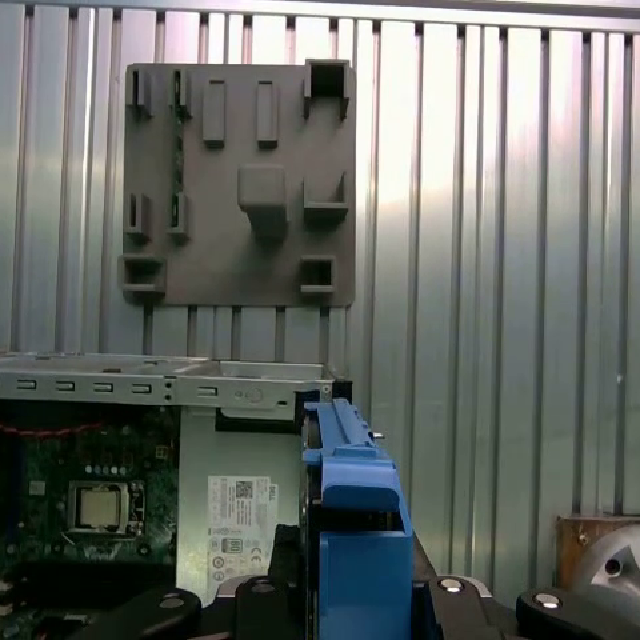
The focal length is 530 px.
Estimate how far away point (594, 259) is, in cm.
48.9
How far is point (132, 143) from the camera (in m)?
0.467
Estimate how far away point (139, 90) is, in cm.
45.2
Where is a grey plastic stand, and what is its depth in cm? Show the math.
Pixel: (218, 212)
Endpoints: (236, 304), (238, 65)
Apparent span = sqrt((238 - 236)^2 + (304 - 65)^2) = 239 px
Physical span ≈ 21.3 cm
Distance = focal length * physical span / apparent span = 530 * 21.3 / 239 = 47.2 cm
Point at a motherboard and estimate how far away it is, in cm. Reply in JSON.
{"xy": [50, 499], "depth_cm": 45.0}
